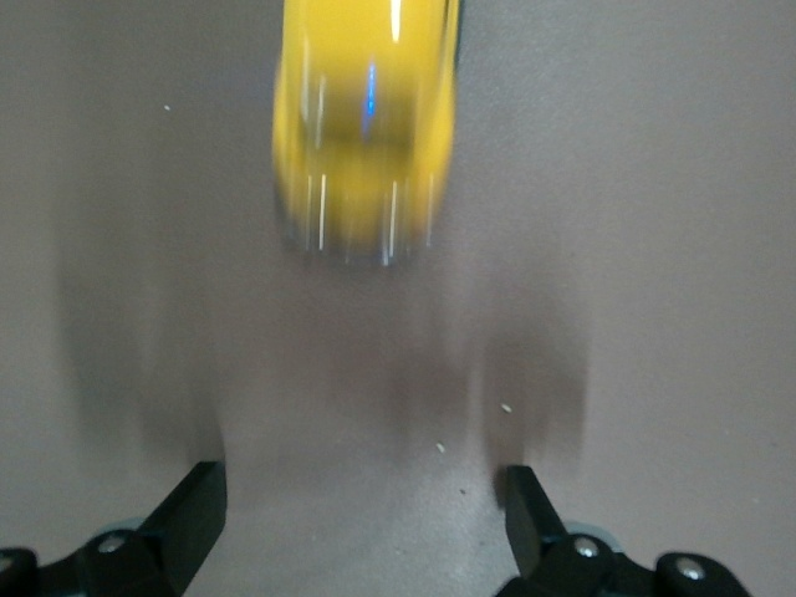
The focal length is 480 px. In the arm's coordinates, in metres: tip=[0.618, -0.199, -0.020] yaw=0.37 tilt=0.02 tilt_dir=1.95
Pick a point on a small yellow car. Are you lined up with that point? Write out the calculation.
Small yellow car: at (366, 77)
Where the gripper would land: (369, 475)
Error right in the picture ≈ 0.004 m
Error up in the picture ≈ 0.115 m
Picture right, in the arm's axes = (cos(yaw), sin(yaw)) = (cos(0.37), sin(0.37)) = (0.932, 0.362)
Picture up, in the arm's axes = (-sin(yaw), cos(yaw)) = (-0.362, 0.932)
Move = error right · picture right + error up · picture up = 0.004 · (0.932, 0.362) + 0.115 · (-0.362, 0.932) = (-0.038, 0.109) m
New position = tip + move = (0.618, -0.199) + (-0.038, 0.109) = (0.580, -0.090) m
Length of the move = √((-0.038)² + 0.109²) = 0.115 m
Lined up (within 0.02 m)? 0.115 ≥ 0.02, so no
